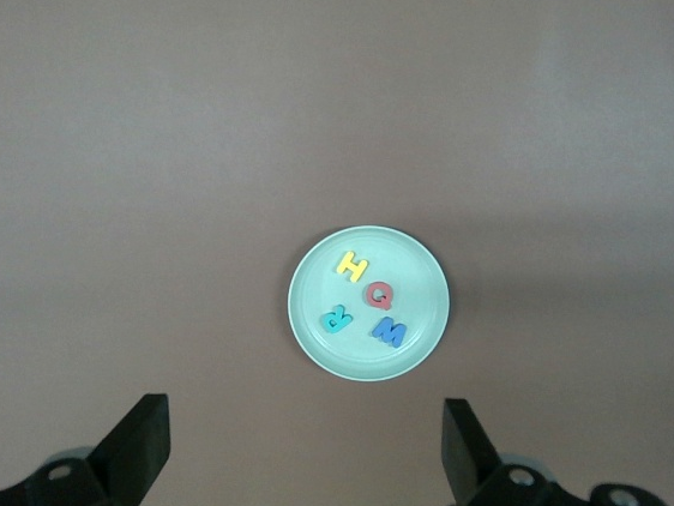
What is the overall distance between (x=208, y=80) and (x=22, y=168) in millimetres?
258

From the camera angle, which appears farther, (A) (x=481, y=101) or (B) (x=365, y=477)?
(B) (x=365, y=477)

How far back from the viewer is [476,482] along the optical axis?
0.379 ft

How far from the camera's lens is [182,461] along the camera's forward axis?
2.102 feet

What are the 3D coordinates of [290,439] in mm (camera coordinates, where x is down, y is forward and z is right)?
(254, 635, -63)

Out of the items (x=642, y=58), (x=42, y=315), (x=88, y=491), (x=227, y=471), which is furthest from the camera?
(x=227, y=471)

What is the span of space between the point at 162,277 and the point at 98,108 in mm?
221

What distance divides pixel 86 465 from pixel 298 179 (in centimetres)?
48.8

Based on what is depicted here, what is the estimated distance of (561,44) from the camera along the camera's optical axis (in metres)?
0.550

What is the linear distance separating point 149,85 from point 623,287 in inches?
25.56

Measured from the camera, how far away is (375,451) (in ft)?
2.096

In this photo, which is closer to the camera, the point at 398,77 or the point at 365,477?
the point at 398,77

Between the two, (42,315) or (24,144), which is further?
(42,315)

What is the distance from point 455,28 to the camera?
546mm

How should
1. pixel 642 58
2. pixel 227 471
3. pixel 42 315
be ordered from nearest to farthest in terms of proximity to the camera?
1. pixel 642 58
2. pixel 42 315
3. pixel 227 471

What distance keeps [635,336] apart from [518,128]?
0.317 metres

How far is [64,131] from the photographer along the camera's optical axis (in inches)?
22.19

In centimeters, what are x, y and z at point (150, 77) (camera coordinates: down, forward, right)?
(-21.2, 55.4, -22.5)

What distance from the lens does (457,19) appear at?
545 mm

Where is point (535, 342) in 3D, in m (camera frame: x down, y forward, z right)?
(0.118, 0.613, 0.262)

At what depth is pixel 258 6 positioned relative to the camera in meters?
0.541

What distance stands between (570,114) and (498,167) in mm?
107

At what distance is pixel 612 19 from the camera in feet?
1.791
